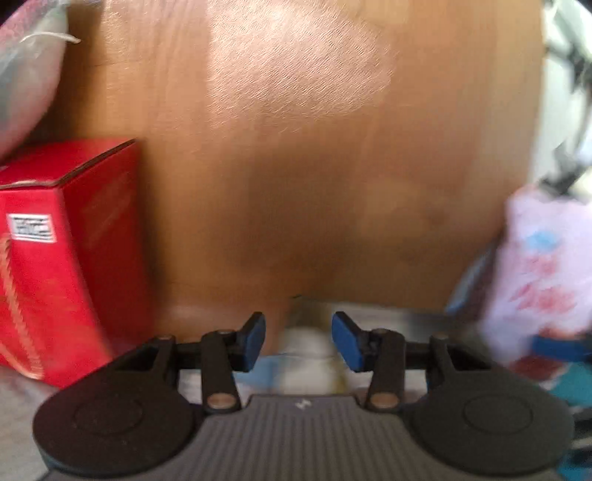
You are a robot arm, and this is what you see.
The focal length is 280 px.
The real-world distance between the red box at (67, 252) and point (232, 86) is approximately 15 cm.
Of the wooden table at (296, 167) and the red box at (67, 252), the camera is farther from the wooden table.
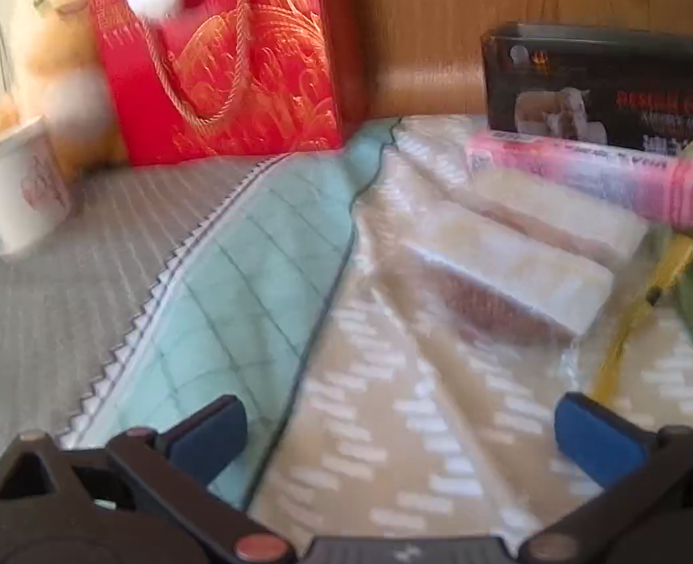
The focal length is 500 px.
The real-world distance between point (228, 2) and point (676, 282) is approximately 34 cm.
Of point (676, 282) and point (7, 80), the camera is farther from point (7, 80).
